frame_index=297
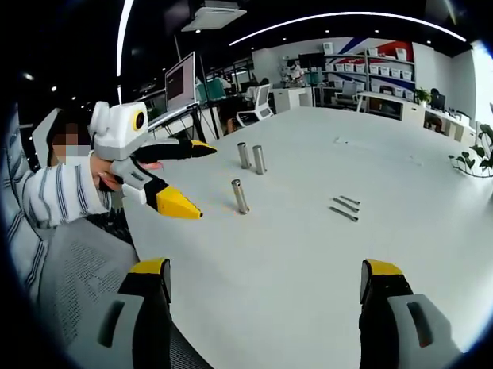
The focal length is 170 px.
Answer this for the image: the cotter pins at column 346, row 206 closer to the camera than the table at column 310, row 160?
yes
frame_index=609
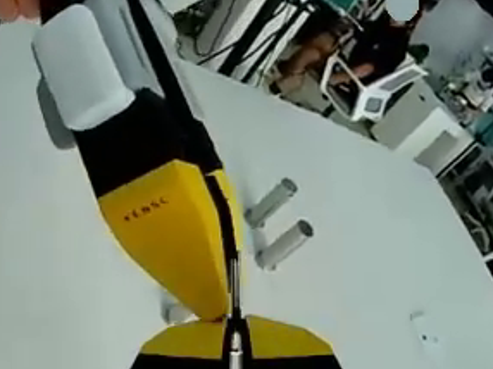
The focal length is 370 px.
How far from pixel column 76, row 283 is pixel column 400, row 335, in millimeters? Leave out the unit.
402
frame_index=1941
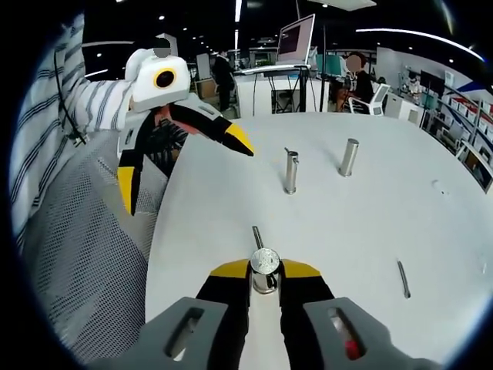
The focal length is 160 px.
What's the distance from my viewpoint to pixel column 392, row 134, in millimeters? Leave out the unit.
402
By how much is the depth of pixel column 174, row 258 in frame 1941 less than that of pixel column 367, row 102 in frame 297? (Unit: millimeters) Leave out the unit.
3160
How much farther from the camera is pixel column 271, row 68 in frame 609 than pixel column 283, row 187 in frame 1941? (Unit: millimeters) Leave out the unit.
2096
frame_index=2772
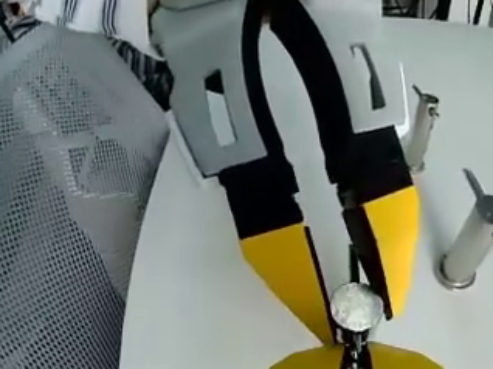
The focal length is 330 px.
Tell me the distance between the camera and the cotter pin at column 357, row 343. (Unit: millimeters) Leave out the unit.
101
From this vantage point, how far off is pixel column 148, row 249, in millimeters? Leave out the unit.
222
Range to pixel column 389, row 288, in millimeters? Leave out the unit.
101
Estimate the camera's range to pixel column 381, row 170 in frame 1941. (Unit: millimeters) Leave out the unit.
261
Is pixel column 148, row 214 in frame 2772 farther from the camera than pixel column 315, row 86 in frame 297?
no
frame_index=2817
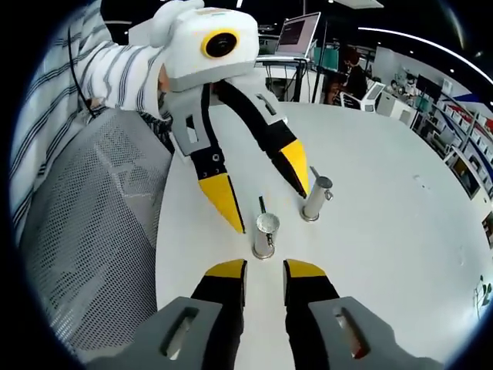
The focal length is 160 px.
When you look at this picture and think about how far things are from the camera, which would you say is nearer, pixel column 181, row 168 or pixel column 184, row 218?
pixel column 184, row 218
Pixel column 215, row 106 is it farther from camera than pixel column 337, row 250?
yes
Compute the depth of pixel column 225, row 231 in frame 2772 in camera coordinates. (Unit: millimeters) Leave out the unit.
220
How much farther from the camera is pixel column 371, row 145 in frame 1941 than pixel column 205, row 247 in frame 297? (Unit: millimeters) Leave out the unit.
97
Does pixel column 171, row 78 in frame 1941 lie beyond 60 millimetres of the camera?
yes
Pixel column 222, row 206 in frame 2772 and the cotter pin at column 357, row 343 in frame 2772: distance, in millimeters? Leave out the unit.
151
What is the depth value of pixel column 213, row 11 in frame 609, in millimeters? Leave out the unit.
2277
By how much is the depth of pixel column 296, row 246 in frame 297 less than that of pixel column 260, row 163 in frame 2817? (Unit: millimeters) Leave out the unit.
76
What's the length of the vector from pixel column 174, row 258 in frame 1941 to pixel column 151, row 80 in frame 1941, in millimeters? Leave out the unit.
209
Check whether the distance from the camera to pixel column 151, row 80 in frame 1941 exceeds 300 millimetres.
no
